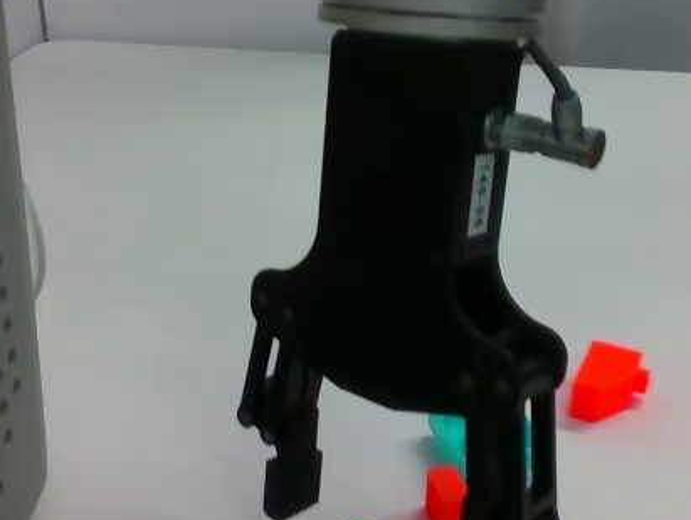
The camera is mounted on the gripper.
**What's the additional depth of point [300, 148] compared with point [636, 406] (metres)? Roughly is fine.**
0.22 metres

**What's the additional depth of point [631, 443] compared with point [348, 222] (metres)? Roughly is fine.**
0.13 metres

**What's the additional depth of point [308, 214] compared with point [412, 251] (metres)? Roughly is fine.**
0.29 metres

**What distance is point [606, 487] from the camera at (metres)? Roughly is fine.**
0.35 metres

